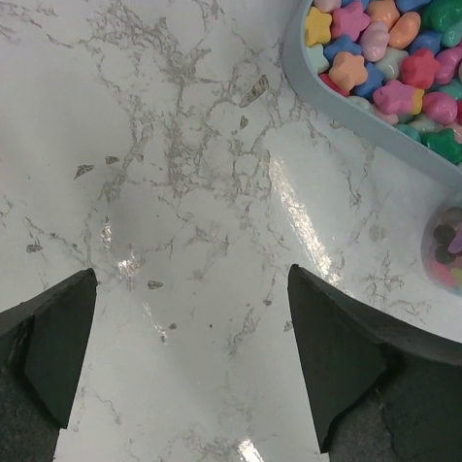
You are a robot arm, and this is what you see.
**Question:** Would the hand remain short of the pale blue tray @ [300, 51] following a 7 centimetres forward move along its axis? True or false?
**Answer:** True.

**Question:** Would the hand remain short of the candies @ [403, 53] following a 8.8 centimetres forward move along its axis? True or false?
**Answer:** True.

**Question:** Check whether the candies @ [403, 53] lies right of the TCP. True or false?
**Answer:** True.

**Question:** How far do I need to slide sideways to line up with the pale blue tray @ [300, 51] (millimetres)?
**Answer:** Right: 63 millimetres.

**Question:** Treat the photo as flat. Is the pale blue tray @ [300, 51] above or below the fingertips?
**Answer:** Above.

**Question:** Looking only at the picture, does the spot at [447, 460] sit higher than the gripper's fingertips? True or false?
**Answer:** False.

